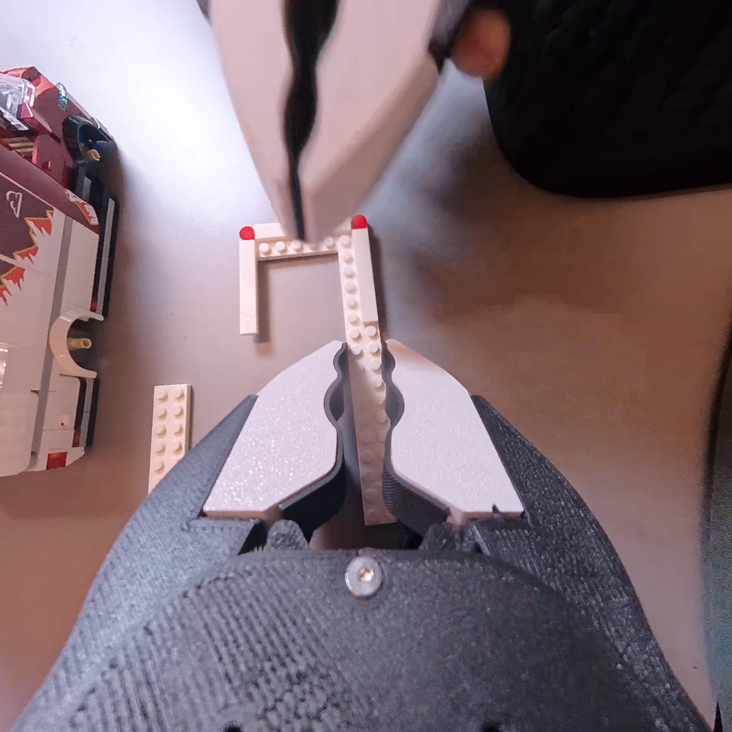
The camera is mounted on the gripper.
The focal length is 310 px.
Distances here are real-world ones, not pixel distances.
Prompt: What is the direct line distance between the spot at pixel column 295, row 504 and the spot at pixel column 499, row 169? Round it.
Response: Approx. 18 cm.

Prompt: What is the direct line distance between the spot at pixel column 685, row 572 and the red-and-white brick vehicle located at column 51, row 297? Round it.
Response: Approx. 29 cm.

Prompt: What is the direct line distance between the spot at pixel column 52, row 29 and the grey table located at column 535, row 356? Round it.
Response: Approx. 35 cm.

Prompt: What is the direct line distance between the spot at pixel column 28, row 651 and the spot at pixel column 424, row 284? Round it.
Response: Approx. 24 cm.

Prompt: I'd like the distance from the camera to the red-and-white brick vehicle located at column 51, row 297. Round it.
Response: Approx. 13 cm.

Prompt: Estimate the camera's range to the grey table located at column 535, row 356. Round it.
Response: Approx. 14 cm.

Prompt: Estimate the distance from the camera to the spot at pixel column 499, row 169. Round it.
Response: Approx. 16 cm.

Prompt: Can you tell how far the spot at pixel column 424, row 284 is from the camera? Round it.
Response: Approx. 15 cm.

